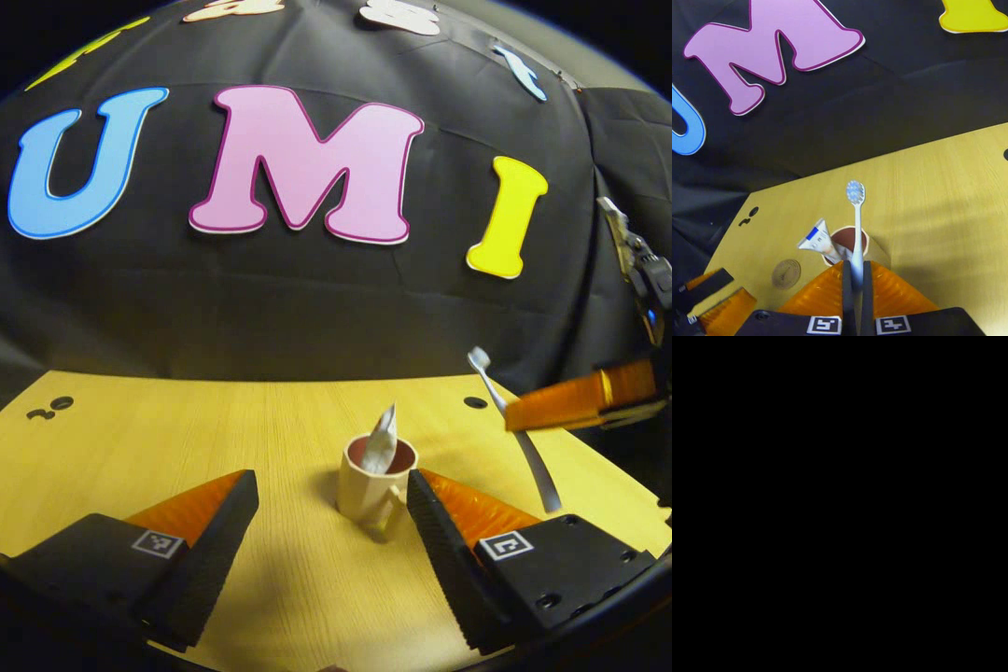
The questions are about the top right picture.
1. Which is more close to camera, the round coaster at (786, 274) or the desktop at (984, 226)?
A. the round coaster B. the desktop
B. the desktop
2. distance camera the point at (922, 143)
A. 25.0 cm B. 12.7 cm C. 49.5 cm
C. 49.5 cm
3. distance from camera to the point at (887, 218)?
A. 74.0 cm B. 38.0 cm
B. 38.0 cm
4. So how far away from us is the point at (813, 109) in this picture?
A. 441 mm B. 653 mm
A. 441 mm
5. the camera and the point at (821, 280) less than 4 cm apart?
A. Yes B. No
B. No
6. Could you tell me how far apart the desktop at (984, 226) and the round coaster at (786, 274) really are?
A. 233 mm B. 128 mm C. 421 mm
C. 421 mm
